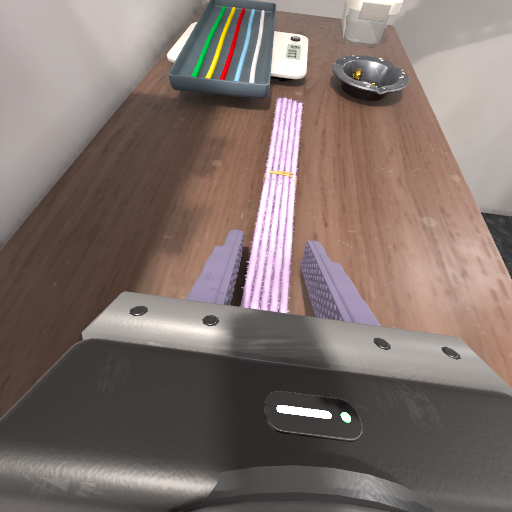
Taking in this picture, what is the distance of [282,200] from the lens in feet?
0.72

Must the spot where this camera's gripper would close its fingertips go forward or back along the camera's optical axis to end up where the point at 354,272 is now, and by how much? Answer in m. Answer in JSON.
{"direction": "forward", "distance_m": 0.023}

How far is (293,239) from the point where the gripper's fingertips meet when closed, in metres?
0.04

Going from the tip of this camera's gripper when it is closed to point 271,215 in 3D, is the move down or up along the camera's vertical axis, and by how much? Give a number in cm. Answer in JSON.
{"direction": "up", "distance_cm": 3.1}

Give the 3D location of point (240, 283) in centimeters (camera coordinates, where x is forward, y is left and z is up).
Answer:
(19.6, 1.3, -2.3)

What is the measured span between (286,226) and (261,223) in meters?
0.02

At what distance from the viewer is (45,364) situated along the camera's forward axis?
15.8cm

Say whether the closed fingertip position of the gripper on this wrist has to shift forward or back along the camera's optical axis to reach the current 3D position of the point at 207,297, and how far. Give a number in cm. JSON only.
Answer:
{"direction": "back", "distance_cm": 9.0}

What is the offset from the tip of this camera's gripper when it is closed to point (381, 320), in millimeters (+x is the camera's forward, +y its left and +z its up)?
(2, -86, -56)

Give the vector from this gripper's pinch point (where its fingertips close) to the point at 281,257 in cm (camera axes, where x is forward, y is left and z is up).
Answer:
(0.3, -0.7, -0.6)

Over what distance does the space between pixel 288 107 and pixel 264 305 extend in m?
0.27

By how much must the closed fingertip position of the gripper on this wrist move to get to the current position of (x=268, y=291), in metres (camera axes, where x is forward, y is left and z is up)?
(-0.012, 0.004, -0.031)

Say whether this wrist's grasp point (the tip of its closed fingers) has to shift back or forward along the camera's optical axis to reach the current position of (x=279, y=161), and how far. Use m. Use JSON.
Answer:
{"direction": "forward", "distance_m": 0.066}

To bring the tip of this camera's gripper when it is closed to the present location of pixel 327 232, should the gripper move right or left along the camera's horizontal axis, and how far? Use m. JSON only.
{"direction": "right", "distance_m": 0.056}

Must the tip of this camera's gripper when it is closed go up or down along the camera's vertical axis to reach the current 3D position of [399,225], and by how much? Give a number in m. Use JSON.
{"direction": "up", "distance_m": 0.026}

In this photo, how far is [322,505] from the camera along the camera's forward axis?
0.03 meters

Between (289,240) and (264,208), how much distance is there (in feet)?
0.13

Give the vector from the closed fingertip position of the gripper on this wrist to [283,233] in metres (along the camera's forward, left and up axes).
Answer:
(0.017, -0.010, 0.014)

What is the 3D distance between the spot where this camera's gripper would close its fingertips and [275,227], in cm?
2.7

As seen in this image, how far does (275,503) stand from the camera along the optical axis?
2.9cm
